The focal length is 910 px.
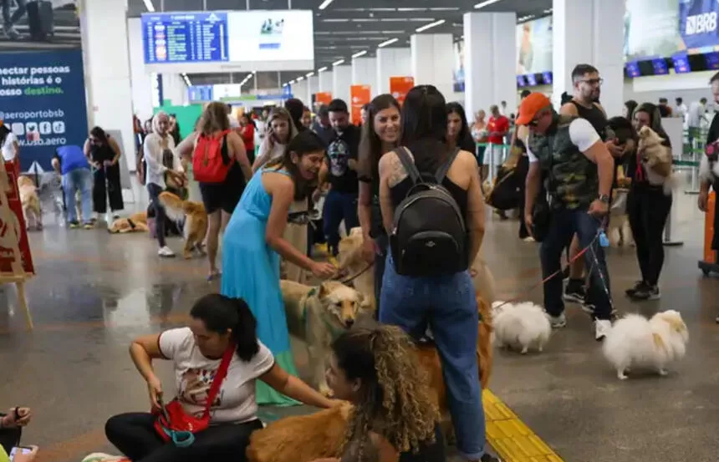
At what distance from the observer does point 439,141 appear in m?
4.03

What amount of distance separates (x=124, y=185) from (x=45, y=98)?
3.59 metres

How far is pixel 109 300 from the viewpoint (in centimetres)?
864

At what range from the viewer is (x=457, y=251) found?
3.75 meters

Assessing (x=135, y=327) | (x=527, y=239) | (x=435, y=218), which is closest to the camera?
(x=435, y=218)

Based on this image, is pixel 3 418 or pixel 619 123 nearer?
pixel 3 418

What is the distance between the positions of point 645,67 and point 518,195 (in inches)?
794

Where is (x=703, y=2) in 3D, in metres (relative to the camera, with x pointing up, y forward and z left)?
(5.94, 24.03, -8.98)

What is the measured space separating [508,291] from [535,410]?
11.0 ft

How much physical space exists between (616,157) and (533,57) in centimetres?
2741

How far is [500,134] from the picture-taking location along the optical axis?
1722 cm

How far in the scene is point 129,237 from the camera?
13.4 metres

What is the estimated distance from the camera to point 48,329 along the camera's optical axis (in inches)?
293

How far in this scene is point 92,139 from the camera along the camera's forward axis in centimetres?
1490

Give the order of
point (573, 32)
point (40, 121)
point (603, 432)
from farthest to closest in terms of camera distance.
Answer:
point (573, 32)
point (40, 121)
point (603, 432)

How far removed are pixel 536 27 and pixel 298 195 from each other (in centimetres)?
2976

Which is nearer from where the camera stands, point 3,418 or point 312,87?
point 3,418

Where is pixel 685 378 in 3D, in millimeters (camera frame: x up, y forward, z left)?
(-910, 5543, -2005)

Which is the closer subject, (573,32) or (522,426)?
(522,426)

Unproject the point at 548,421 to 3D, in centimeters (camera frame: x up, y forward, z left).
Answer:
(-104, 490, -103)

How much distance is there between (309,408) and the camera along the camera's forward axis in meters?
5.16

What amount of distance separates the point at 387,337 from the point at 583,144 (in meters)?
3.43

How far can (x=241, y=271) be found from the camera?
502cm
